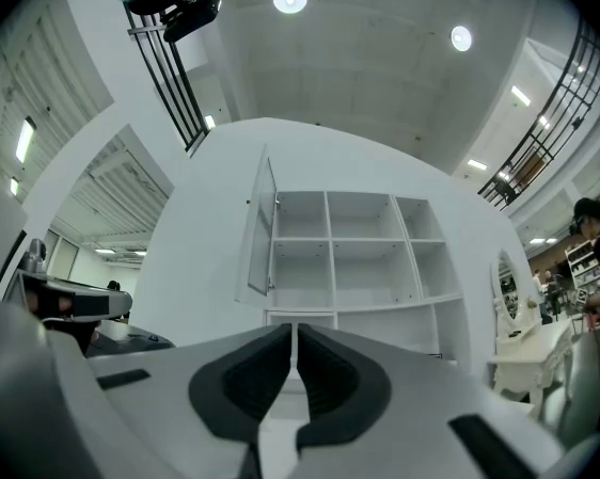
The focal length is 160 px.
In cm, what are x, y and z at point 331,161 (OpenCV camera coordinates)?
(30.7, -75.0, 146.3)

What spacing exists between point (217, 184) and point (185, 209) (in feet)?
1.22

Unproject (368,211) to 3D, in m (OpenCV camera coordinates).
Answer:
(0.471, -0.191, 1.058)

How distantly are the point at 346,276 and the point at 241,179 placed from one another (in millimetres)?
1182

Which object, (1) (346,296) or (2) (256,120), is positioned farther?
(2) (256,120)

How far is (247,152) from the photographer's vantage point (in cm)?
158.0

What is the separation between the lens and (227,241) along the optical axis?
3.445 ft

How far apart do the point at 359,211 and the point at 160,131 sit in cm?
193.1

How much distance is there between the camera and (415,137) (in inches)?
162.42

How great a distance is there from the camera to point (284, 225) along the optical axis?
1.08 m

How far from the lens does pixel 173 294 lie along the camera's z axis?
860mm

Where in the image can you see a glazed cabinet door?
(264,228)

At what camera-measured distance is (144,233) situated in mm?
2461

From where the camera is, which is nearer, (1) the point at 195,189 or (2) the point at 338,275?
(2) the point at 338,275

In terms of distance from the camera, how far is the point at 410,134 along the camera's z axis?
161.45 inches

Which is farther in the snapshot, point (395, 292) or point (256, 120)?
point (256, 120)

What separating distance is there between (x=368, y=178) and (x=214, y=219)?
1356mm

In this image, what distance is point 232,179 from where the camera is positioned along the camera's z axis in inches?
53.56
